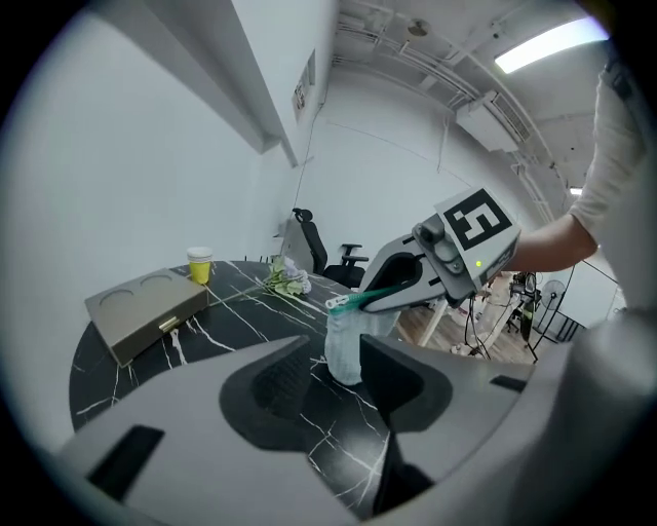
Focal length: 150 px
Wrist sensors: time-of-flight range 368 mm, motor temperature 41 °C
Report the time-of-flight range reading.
The time-of-flight range reading is 368 mm.

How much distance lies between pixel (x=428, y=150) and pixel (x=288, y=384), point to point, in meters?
About 2.63 metres apart.

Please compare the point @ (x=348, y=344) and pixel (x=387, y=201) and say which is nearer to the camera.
Going with the point @ (x=348, y=344).

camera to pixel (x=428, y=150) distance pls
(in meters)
1.67 metres from the camera.

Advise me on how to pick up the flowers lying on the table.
Grip them lightly by the stems so that the petals aren't crushed.

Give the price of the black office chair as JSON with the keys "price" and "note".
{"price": null, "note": "The photo can't show what the chair cost."}

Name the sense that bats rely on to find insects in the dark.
Bats rely on hearing, using echolocation to find insects in the dark.

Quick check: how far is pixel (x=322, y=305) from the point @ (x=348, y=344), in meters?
It comes to 0.29 metres.

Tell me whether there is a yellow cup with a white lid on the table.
Yes, a yellow cup with a white lid is on the table.

